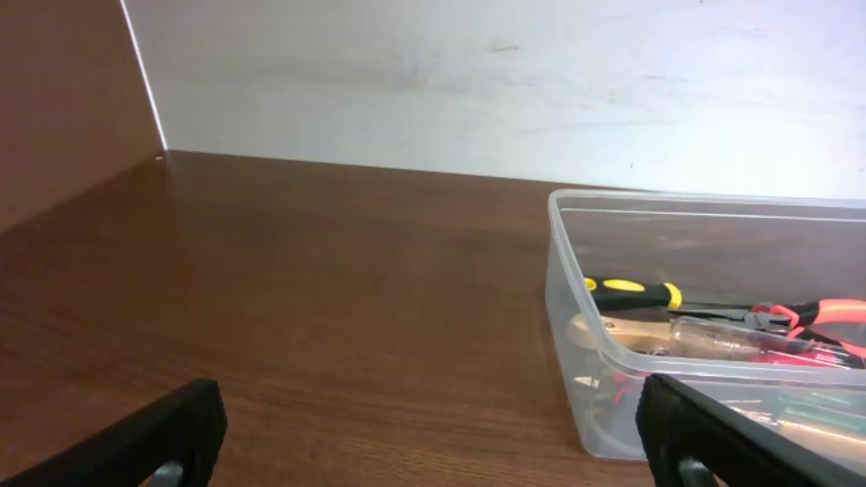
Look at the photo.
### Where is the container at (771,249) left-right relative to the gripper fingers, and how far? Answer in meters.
0.300 m to the right

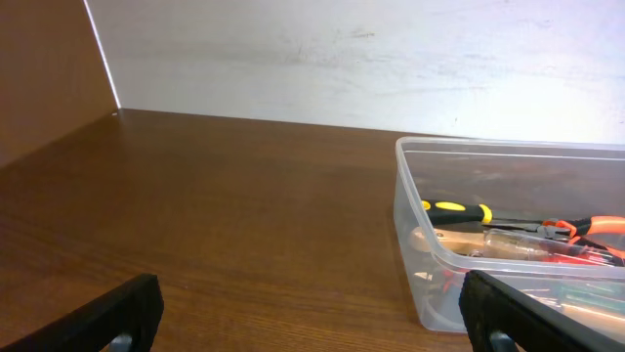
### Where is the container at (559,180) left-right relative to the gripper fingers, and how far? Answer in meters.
0.301 m to the right

